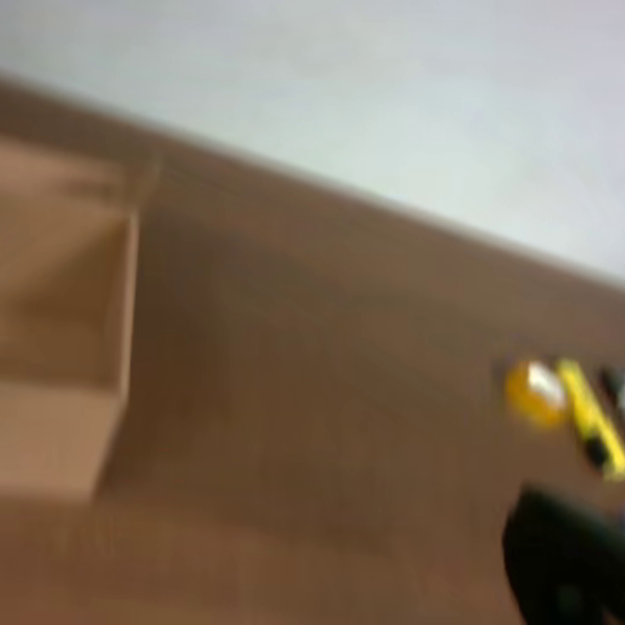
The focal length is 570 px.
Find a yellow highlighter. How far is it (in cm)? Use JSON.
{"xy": [606, 452], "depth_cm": 47.8}
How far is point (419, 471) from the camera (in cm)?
40.9
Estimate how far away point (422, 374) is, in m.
0.484
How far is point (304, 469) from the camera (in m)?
0.377
